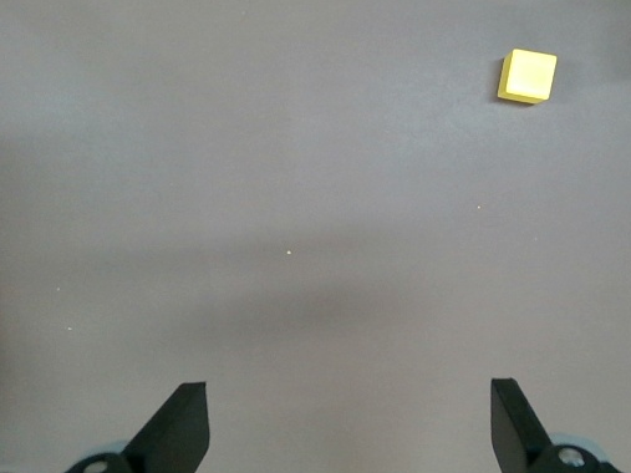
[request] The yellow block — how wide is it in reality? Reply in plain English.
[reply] The physical width of the yellow block comes out to 5.6 cm.
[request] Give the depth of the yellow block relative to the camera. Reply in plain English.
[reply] From the lens, the yellow block is about 52.8 cm away.
